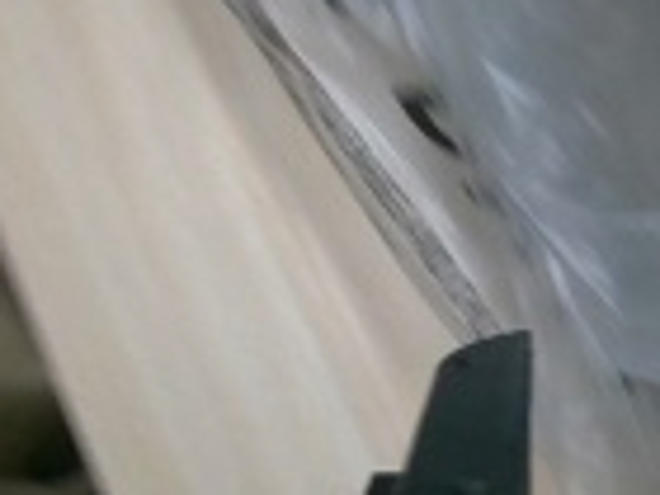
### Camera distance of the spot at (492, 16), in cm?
Approx. 15.7 cm.

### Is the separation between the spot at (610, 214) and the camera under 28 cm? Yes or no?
Yes.

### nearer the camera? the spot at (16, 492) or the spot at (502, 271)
The spot at (502, 271).

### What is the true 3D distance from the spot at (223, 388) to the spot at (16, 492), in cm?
Approx. 7.2 cm.

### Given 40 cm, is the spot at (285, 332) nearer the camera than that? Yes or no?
Yes.

